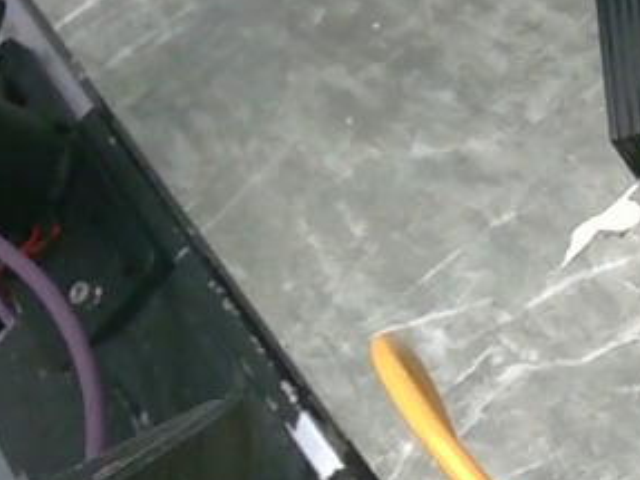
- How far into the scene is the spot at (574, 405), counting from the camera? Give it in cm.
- 30.9 cm.
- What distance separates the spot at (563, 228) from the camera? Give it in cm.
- 33.5 cm.
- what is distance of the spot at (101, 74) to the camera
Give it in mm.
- It's about 529 mm away.
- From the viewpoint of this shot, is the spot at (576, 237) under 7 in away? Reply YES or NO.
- NO
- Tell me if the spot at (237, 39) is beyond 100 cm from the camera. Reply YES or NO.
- NO
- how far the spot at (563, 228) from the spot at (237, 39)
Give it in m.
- Looks like 0.205 m.
